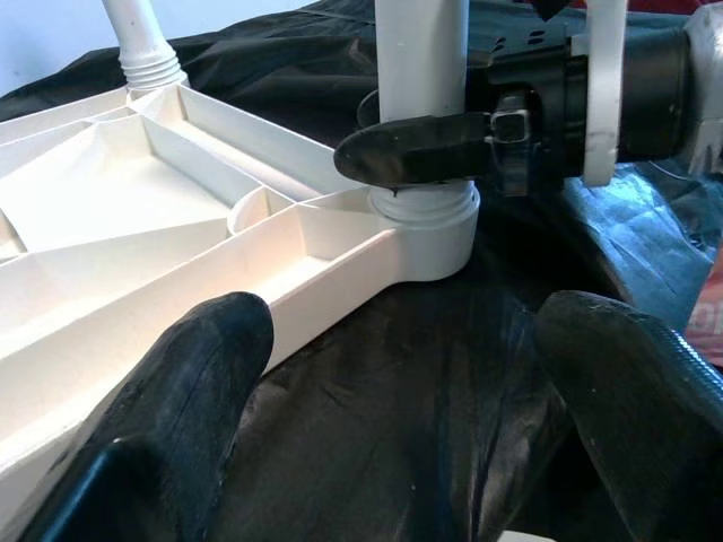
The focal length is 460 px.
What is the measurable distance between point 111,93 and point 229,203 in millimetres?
162

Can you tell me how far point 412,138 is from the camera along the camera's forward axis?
0.165 meters

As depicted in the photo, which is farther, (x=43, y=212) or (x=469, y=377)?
(x=43, y=212)

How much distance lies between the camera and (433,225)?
0.597 feet

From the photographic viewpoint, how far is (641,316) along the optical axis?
0.241 ft

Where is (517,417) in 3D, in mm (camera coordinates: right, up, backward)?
(49, -47, -150)

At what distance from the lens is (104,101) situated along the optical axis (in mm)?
328

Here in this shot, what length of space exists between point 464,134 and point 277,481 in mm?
129

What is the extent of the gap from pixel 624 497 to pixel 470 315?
4.43 inches

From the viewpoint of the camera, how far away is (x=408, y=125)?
0.166m

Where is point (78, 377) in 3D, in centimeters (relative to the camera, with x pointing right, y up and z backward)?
(-9.4, -3.4, -14.9)

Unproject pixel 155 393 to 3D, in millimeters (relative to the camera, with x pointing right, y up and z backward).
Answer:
(-29, -16, -62)

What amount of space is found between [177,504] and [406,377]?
107mm

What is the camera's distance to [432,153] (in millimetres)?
164

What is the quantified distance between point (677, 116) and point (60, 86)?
498mm

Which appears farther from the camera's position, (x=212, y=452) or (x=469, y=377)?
(x=469, y=377)

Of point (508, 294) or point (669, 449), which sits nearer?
point (669, 449)

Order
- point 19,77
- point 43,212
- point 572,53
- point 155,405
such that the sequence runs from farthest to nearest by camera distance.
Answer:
point 19,77 → point 43,212 → point 572,53 → point 155,405

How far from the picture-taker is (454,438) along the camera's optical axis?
14.5cm

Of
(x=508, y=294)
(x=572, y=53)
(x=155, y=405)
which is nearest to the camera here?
(x=155, y=405)

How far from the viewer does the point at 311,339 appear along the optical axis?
170 millimetres

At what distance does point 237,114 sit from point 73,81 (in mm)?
251

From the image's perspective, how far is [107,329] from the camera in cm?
14.9
